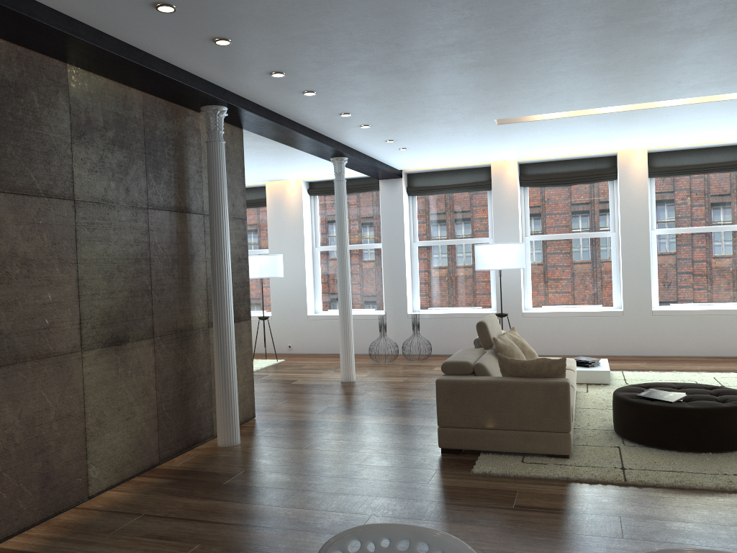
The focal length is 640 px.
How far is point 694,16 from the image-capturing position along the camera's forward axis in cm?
408

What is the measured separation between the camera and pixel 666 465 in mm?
4443

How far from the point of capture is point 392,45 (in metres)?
4.37

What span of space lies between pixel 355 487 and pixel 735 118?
6.11 meters

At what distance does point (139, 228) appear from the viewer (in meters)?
4.85

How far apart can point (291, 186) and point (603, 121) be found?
556 centimetres

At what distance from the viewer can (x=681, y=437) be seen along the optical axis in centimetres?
470

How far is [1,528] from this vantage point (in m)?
3.64

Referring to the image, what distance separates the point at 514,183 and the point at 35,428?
303 inches

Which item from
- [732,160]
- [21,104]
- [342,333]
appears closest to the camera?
[21,104]

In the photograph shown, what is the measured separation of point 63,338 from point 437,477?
2665mm

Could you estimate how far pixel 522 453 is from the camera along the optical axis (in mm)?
4858

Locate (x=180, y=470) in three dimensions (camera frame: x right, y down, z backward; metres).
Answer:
(-1.43, 1.47, -4.84)

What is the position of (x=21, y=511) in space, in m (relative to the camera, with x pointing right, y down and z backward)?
(-2.05, 1.39, -3.76)

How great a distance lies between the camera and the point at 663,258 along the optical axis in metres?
9.50

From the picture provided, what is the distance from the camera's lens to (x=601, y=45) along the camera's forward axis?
15.0 feet

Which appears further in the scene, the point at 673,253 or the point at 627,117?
the point at 673,253

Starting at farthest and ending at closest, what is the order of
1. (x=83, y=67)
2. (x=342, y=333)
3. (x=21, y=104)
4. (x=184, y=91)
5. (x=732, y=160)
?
1. (x=732, y=160)
2. (x=342, y=333)
3. (x=184, y=91)
4. (x=83, y=67)
5. (x=21, y=104)

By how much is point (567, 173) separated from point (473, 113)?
12.7 feet

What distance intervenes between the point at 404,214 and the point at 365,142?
2731 millimetres

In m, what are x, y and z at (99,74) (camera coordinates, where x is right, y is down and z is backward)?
(-1.87, -1.40, -4.43)

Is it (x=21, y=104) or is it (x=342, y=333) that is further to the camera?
(x=342, y=333)
